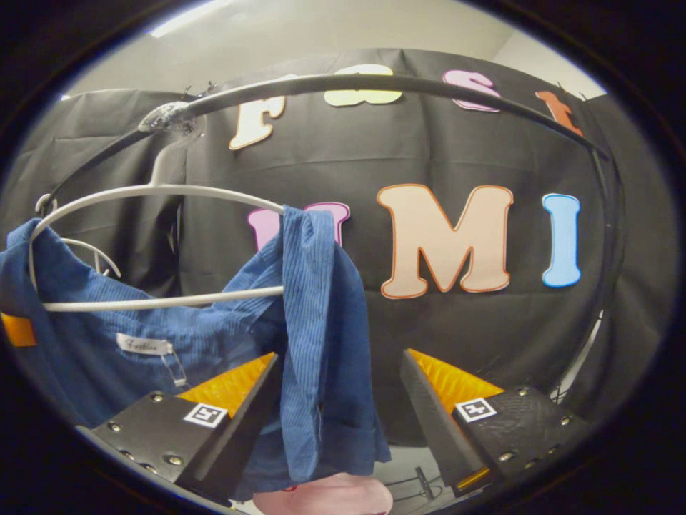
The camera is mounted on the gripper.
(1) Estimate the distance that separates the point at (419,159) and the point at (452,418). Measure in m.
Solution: 0.573 meters
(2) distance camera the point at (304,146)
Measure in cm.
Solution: 55.6 centimeters
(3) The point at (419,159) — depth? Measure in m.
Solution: 0.494 meters
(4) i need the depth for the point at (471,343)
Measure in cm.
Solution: 52.4 centimeters
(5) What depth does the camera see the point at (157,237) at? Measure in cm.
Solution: 59.1 centimeters
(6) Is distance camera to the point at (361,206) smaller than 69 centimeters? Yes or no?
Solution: yes
